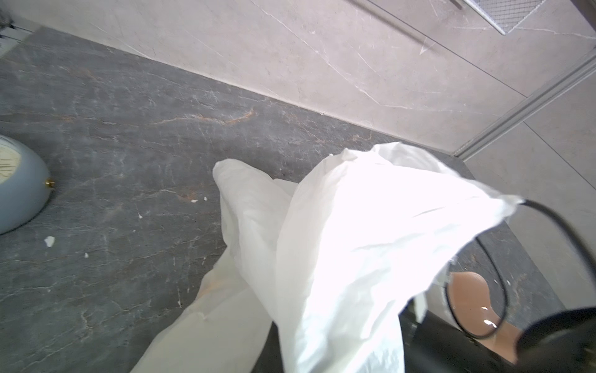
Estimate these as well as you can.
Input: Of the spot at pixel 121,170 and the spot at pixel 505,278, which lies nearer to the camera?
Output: the spot at pixel 121,170
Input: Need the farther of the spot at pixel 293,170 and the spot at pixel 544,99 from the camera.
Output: the spot at pixel 544,99
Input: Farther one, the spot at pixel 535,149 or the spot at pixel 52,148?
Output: the spot at pixel 535,149
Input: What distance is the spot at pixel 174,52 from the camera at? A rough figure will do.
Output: about 40 cm
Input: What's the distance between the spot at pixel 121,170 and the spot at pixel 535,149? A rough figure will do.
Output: about 100 cm
